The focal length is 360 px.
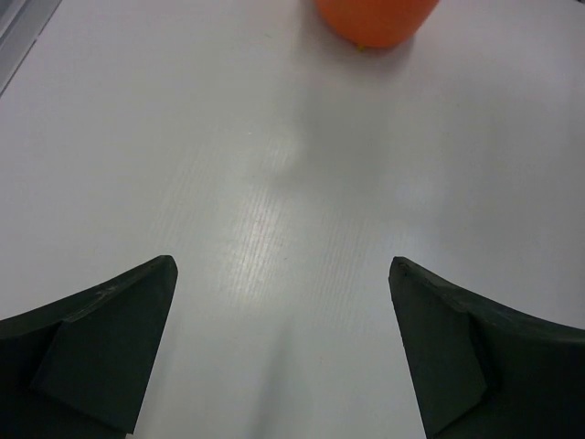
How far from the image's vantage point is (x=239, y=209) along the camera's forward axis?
1.156 ft

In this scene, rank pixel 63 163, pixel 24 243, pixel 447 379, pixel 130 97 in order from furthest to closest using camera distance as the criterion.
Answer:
pixel 130 97, pixel 63 163, pixel 24 243, pixel 447 379

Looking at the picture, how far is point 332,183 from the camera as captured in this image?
0.380 m

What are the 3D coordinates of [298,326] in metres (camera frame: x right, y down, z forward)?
(0.003, 0.096, 0.336)

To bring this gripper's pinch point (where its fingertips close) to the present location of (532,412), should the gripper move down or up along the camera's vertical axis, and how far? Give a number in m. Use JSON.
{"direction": "down", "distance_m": 0.018}

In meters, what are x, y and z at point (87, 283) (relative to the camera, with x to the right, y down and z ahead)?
(-0.181, 0.052, 0.309)

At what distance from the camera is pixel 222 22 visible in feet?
1.321

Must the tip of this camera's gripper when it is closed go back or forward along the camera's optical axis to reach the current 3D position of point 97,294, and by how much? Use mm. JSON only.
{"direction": "back", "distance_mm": 48}

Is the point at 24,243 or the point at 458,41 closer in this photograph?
the point at 24,243

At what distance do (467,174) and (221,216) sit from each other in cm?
28.8

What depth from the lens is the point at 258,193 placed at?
0.360 metres

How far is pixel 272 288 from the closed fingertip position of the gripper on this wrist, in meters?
0.196

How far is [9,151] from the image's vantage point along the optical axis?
32.3 cm

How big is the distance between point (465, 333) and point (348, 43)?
425mm

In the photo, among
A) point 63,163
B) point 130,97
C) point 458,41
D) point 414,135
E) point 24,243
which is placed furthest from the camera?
point 458,41

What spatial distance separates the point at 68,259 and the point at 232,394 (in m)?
0.187

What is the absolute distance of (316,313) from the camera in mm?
342

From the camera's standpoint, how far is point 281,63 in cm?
40.5

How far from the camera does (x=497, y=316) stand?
0.270 feet

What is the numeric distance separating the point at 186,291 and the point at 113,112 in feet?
0.629

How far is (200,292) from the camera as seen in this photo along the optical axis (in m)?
0.326

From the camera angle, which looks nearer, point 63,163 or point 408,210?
point 63,163

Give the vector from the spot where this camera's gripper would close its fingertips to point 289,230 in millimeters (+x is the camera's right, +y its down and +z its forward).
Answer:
(0, -10, 208)

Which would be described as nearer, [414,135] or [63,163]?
[63,163]

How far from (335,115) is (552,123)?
30.1cm

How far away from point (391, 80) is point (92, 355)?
0.433 meters

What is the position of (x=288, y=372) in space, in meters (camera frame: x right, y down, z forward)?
(-0.006, 0.135, 0.324)
